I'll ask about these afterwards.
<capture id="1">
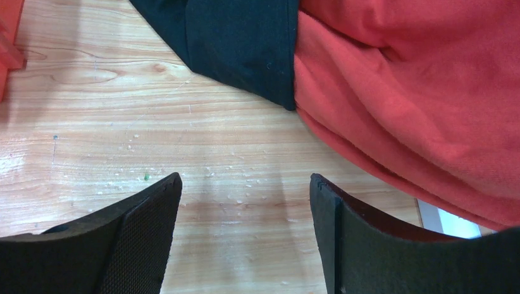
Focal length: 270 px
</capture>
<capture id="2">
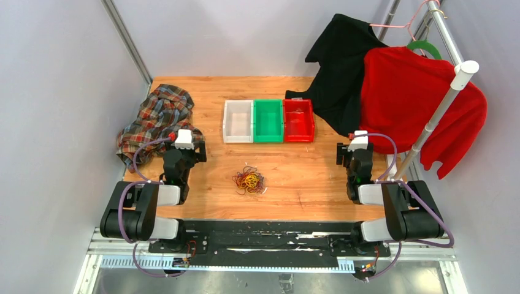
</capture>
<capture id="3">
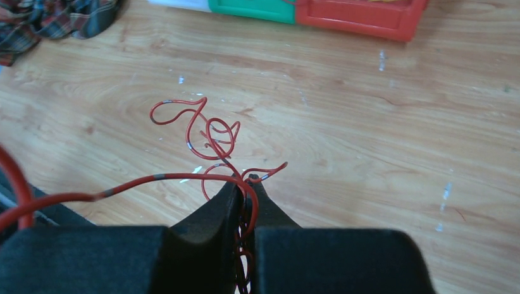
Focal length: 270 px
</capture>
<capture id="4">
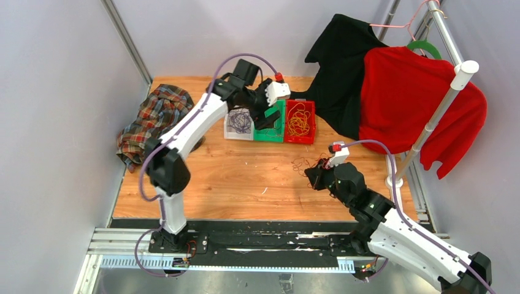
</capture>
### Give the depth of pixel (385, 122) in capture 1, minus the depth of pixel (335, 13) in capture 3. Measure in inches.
-6

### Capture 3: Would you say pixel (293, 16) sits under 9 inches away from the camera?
No.

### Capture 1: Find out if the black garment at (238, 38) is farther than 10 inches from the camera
No.

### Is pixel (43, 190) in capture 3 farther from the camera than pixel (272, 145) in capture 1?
Yes.

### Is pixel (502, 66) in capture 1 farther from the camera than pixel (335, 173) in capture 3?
No.

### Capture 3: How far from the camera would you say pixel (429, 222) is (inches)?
9

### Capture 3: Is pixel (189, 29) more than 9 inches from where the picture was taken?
Yes.

